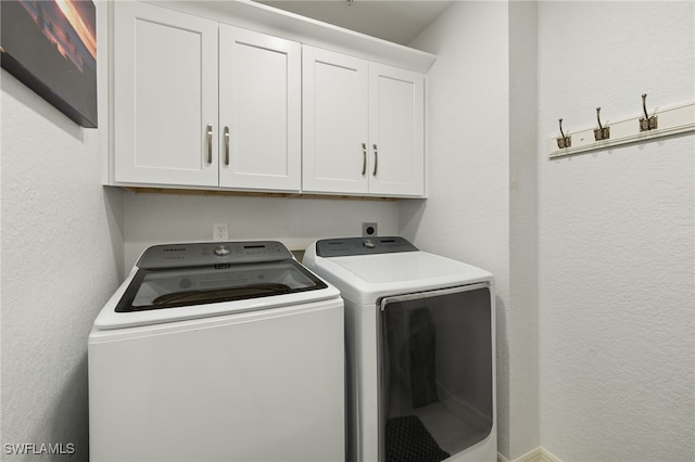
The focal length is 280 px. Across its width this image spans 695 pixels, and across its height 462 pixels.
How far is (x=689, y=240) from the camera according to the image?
1.07m

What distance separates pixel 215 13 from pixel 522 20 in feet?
5.08

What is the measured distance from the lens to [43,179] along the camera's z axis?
0.77 m

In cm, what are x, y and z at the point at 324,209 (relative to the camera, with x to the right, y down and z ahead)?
(-16, -15, 201)

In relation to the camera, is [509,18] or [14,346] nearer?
[14,346]

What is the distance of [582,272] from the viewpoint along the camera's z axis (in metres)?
1.37

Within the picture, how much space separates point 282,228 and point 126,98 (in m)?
1.01

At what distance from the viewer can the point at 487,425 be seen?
135 cm

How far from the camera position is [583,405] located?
137 centimetres

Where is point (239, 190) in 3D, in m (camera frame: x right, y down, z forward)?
(-0.57, -0.22, 1.51)

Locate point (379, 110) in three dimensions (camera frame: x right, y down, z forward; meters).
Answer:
(0.20, -0.76, 1.79)

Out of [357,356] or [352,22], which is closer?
[357,356]

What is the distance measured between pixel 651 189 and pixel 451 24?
1.40m

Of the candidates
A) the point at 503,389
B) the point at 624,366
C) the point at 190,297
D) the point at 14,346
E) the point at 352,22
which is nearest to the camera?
the point at 14,346

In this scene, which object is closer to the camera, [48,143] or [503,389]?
[48,143]

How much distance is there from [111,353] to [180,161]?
0.89m

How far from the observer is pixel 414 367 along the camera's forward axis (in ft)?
3.86

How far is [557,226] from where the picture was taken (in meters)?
1.46

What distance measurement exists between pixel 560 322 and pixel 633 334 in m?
0.27

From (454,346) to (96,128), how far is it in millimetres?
1728

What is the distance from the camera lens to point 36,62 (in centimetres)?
67

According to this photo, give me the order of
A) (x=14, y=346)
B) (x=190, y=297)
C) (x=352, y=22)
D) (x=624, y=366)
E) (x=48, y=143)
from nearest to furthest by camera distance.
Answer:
(x=14, y=346), (x=48, y=143), (x=190, y=297), (x=624, y=366), (x=352, y=22)

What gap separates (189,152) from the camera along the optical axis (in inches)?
53.7
